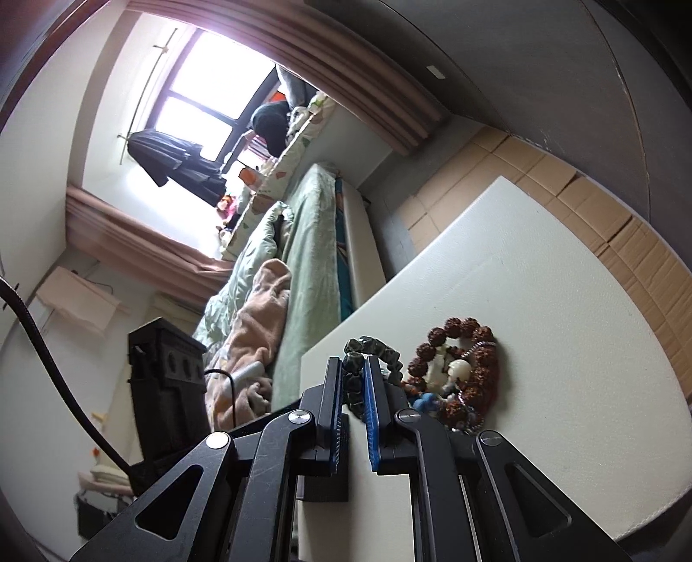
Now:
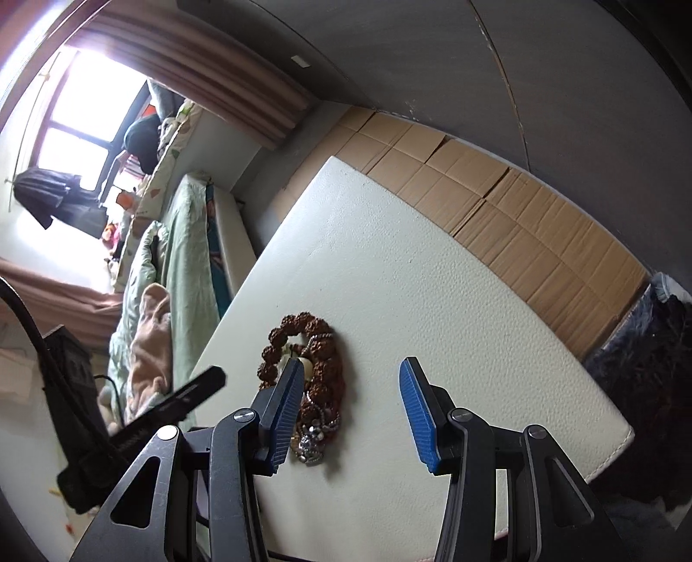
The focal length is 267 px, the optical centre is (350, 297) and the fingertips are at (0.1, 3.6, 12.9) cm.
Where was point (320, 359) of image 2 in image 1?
[483, 365]
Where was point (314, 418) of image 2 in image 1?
[460, 419]
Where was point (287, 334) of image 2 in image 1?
[447, 335]
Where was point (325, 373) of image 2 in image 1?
[486, 378]
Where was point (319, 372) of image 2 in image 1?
[480, 376]
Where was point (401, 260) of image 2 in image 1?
[570, 288]
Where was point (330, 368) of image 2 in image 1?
[491, 374]
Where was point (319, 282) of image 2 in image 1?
[486, 293]
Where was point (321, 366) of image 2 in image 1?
[483, 371]
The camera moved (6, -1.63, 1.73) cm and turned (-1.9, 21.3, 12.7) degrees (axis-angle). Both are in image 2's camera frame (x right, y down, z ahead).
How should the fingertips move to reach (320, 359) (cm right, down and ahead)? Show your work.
In image 1: (483, 365)
Lens distortion: too large to triangulate
Estimated depth ≈ 19.6 cm
Right of the camera = (x - centre x) · depth / focal length = (320 - 350) · 19.6 / 267 = -2.2 cm
Down from the camera = (y - centre y) · depth / focal length = (359 - 297) · 19.6 / 267 = 4.6 cm
Offset = (right, down, depth) - fingertips = (-2.2, 4.6, 19.6) - (0.1, 3.6, 12.9) = (-2.3, 1.0, 6.7) cm
Between the fingers? no
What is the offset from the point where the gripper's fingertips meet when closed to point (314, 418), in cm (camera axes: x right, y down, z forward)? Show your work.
In image 1: (460, 419)
Lens distortion: too large to triangulate
Estimated depth ≈ 19.0 cm
Right of the camera ≈ -2.8 cm
Down from the camera ≈ 9.3 cm
Offset = (right, down, depth) - fingertips = (-2.8, 9.3, 19.0) - (0.1, 3.6, 12.9) = (-2.9, 5.7, 6.1) cm
Between the fingers? no
